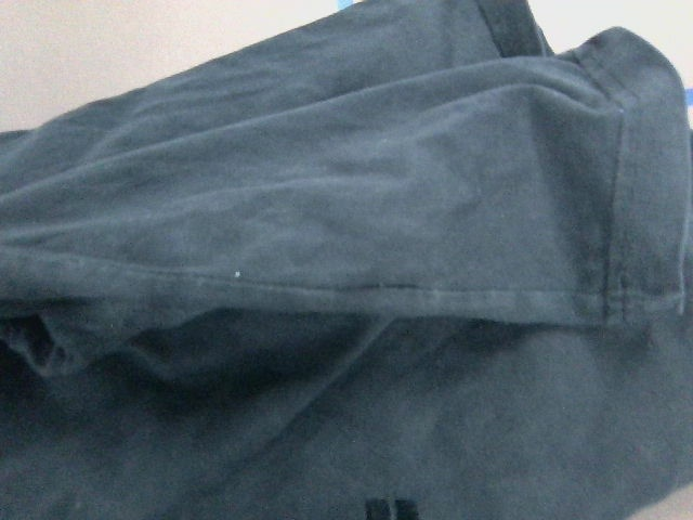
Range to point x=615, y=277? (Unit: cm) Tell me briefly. Point x=615, y=277 appears at a camera distance of 18.8 centimeters.
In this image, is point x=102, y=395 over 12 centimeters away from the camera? Yep
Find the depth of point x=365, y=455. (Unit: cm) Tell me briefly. Point x=365, y=455 has a depth from the camera of 21.6 centimeters.
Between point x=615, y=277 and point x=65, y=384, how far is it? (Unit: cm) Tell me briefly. The distance separating point x=65, y=384 and point x=615, y=277 is roughly 21.9 centimeters.
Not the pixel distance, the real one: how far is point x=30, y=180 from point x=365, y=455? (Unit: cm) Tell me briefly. Straight-line distance, point x=30, y=180 to point x=365, y=455: 19.4 centimeters.
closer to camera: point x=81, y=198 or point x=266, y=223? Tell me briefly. Between point x=81, y=198 and point x=266, y=223, the one more in the foreground is point x=266, y=223.
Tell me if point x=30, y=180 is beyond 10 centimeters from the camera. Yep
